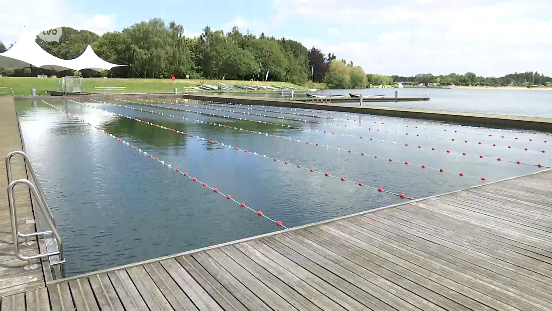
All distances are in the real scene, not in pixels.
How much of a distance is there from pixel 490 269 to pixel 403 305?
0.84m

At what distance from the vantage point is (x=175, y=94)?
30748mm

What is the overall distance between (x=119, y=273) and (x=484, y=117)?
13.1m

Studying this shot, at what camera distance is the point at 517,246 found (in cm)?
308

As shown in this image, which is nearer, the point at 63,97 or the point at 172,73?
the point at 63,97

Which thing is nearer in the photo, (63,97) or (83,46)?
(63,97)

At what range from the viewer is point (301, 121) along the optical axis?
1404 cm

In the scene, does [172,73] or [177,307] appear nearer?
[177,307]

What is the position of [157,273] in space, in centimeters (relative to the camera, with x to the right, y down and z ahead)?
(-75, 74, 262)

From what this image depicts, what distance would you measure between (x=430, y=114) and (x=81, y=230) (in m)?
13.1

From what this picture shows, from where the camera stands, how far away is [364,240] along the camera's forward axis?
3.20 meters

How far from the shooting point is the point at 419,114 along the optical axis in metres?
15.0

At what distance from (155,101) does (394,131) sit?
16725 mm

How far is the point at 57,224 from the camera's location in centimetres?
422

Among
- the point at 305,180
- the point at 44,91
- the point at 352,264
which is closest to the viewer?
the point at 352,264

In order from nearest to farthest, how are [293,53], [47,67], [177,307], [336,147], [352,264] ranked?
[177,307] < [352,264] < [336,147] < [47,67] < [293,53]

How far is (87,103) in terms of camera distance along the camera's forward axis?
69.3 feet

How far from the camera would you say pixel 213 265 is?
275 centimetres

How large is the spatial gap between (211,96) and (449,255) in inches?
956

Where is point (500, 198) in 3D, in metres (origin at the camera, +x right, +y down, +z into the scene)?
(2.36, 0.45, 4.36)

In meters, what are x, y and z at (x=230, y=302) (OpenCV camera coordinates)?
(-0.25, 0.81, 2.29)

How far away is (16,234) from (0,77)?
127 feet

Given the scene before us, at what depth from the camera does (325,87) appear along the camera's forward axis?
71.4 metres
